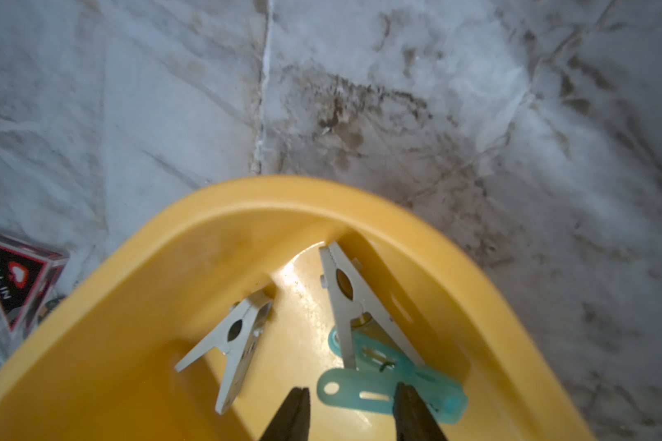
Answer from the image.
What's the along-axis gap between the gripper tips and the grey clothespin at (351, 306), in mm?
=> Roughly 25 millimeters ahead of the tips.
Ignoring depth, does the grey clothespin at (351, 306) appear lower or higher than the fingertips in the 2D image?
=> In the 2D image, the grey clothespin at (351, 306) appears higher than the fingertips.
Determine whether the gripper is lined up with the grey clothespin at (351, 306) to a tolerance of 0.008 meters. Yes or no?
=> No
